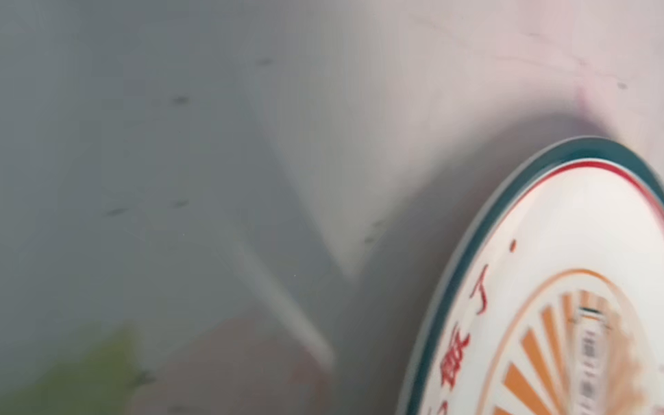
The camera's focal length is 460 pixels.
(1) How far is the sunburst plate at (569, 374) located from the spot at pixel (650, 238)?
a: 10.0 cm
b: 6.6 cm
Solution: b
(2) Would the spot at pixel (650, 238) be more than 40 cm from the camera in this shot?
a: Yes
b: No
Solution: b
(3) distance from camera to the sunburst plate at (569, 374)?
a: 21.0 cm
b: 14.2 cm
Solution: b
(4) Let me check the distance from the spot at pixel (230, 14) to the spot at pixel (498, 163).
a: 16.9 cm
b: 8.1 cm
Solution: b
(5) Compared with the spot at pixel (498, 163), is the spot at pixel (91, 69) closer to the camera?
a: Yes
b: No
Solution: a
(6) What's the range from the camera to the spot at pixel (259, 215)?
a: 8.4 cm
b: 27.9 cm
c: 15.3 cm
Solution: a
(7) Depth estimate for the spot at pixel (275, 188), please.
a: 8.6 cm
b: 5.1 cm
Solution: a
